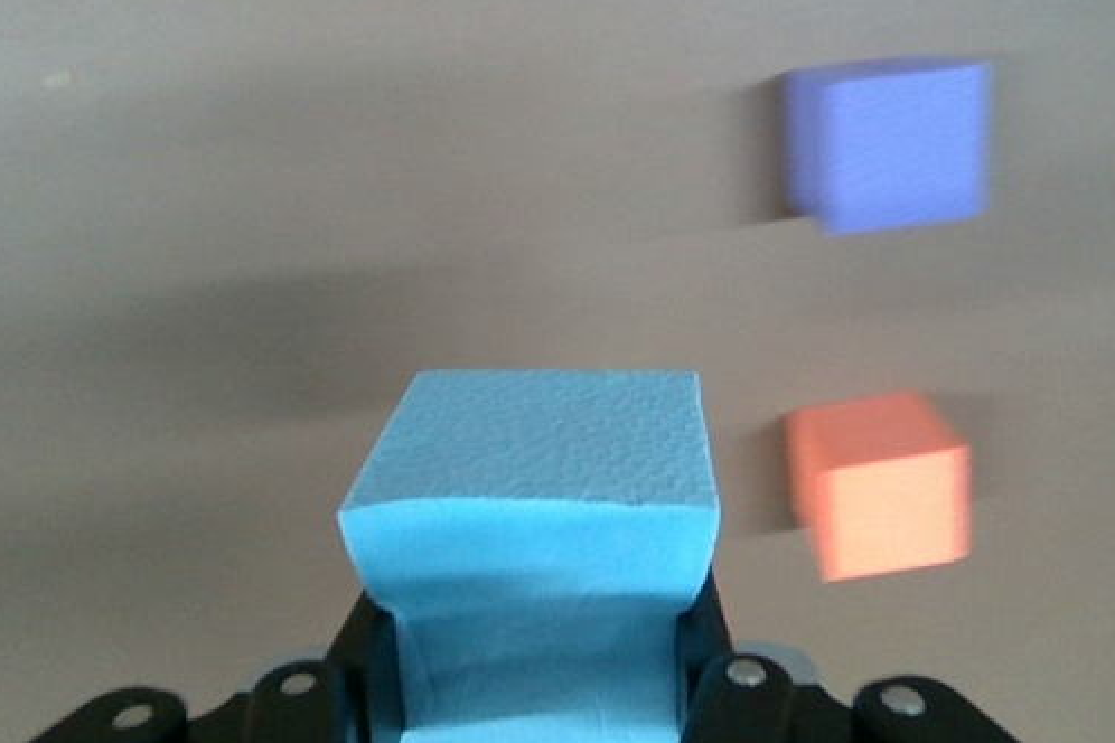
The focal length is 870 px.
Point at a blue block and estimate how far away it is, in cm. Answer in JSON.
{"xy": [533, 582], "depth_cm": 14.7}
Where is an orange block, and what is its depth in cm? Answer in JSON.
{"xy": [881, 484], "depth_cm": 38.7}
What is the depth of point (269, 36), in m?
0.365
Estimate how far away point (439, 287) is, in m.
0.405
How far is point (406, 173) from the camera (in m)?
0.387
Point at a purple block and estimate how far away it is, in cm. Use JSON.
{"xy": [892, 144], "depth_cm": 33.1}
